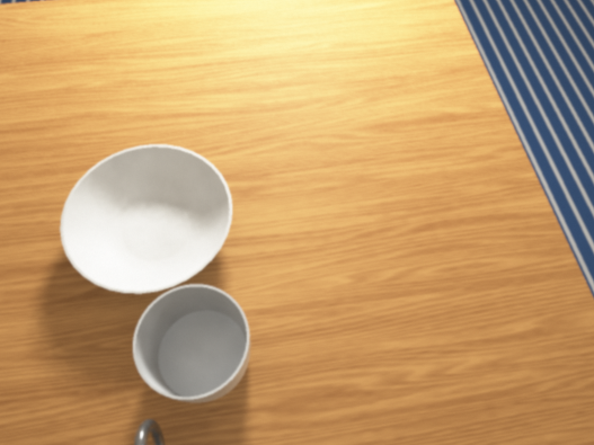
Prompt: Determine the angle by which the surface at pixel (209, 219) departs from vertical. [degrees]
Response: approximately 54°

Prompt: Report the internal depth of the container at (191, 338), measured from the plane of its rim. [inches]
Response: approximately 2.6 inches

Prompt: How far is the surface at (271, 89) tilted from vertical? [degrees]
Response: approximately 90°

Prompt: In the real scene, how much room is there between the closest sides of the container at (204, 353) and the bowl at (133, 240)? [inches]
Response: approximately 0.5 inches

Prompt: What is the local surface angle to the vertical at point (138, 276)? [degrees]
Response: approximately 52°

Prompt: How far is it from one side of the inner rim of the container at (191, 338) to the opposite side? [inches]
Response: approximately 4.0 inches

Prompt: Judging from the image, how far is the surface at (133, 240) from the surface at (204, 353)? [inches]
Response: approximately 6.3 inches

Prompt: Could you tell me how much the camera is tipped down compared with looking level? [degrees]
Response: approximately 62°

